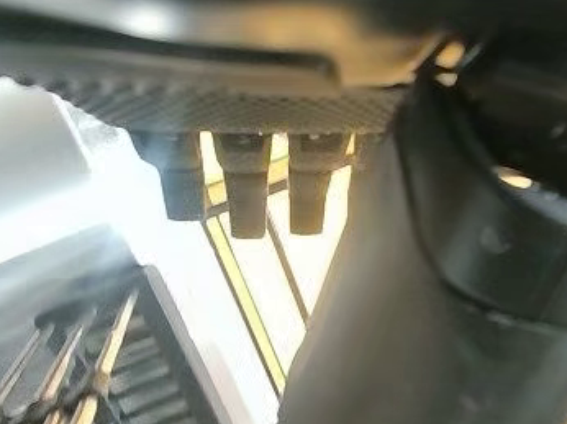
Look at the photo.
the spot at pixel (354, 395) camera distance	59 millimetres
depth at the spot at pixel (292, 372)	72 millimetres
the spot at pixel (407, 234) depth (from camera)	53 millimetres
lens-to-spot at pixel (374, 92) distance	69 millimetres
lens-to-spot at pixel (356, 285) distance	59 millimetres
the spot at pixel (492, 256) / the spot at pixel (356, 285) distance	17 millimetres
